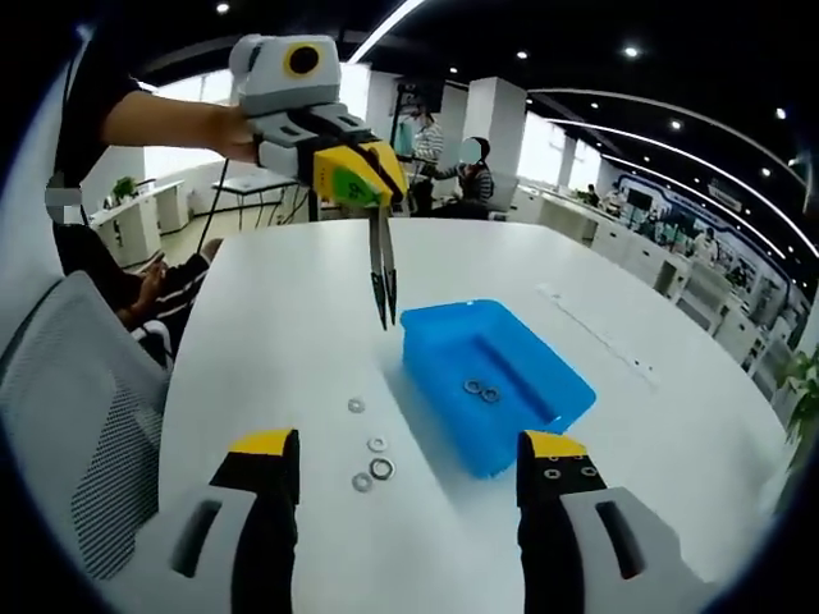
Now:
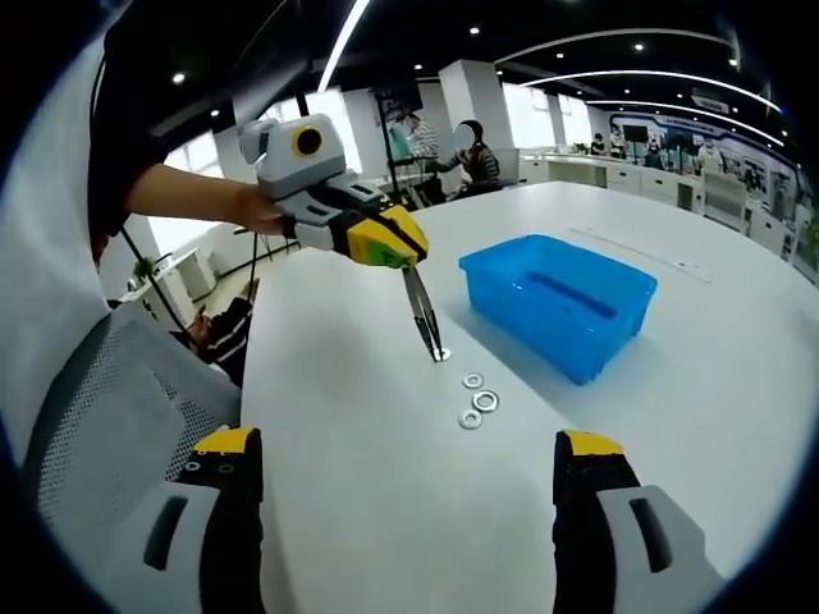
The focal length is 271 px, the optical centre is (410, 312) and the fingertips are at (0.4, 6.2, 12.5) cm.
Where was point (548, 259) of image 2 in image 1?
[496, 330]
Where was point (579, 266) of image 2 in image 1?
[524, 349]
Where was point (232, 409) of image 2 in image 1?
[158, 394]
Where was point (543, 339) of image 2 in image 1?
[456, 426]
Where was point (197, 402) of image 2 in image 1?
[128, 382]
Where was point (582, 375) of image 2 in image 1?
[484, 470]
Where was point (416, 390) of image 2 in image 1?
[324, 438]
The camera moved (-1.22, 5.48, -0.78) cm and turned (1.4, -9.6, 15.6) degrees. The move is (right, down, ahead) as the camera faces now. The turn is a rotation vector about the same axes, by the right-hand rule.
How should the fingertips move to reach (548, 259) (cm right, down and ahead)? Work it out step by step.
Match in image 1: (496, 330)
Lens distortion: too large to triangulate
Estimated depth ≈ 28.5 cm
Right of the camera ≈ 16.2 cm
Down from the camera ≈ -6.3 cm
Offset = (right, down, depth) - fingertips = (16.2, -6.3, 28.5) - (0.4, 6.2, 12.5) = (15.8, -12.5, 16.0) cm
Between the fingers? no
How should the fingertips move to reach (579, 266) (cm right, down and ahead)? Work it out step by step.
Match in image 1: (524, 349)
Lens distortion: too large to triangulate
Estimated depth ≈ 24.7 cm
Right of the camera ≈ 18.0 cm
Down from the camera ≈ -4.9 cm
Offset = (right, down, depth) - fingertips = (18.0, -4.9, 24.7) - (0.4, 6.2, 12.5) = (17.6, -11.1, 12.2) cm
Between the fingers? no
